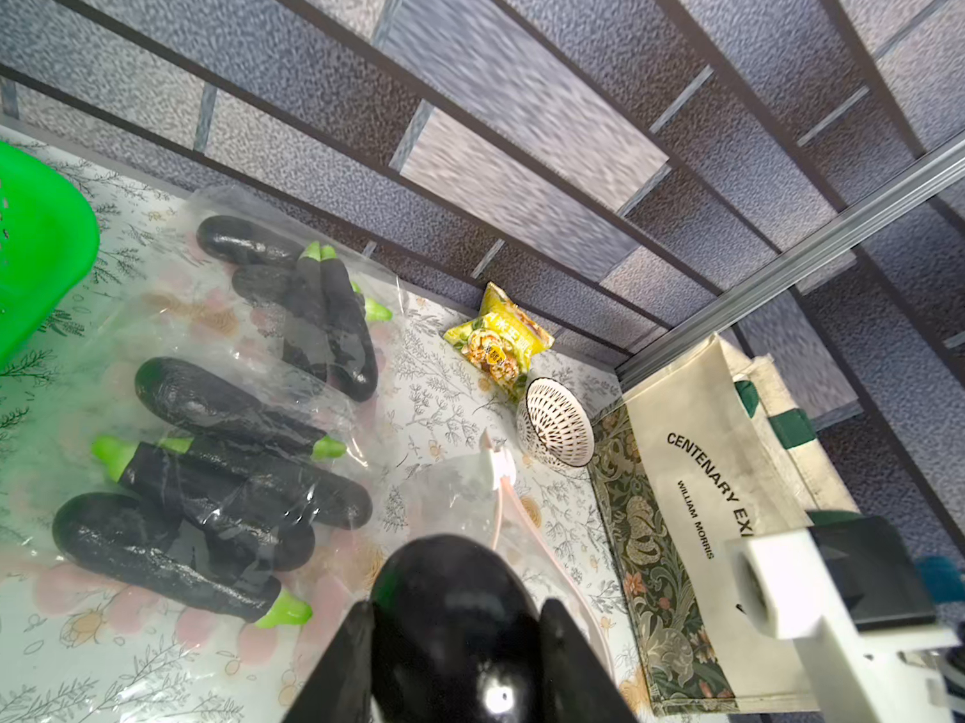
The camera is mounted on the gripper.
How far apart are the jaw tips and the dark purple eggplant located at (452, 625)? Roughly 13 millimeters.
